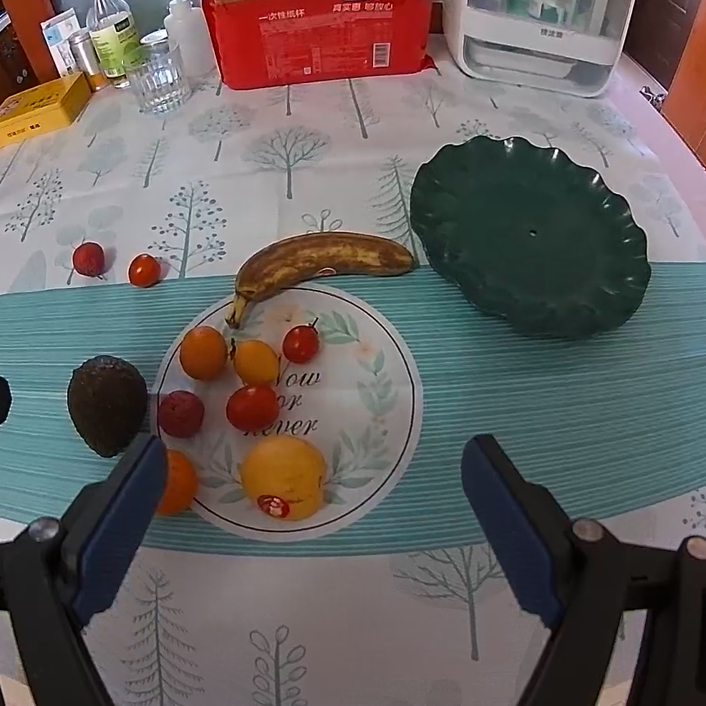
Prompt: Which half of a mirrored copy of this photo contains the dark avocado, left or right?
Response: right

Prompt: Sweeping your gaze down the frame from its upper edge, which would you notice first, the spotted banana or the large orange at (283, 477)?
Response: the spotted banana

Prompt: Suppose someone at the camera is told the spotted banana is rightward of the dark avocado. Were they told the truth?
Response: yes

Prompt: Drag the dark green plate at (532, 236) horizontally toward the nearest side edge of the frame. Which of its sides is at the front, right or left?
Response: right

Prompt: If a pan meant to centre the dark green plate at (532, 236) went the wrong way, which edge of the view would the dark green plate at (532, 236) drift toward, left or right?
Response: right

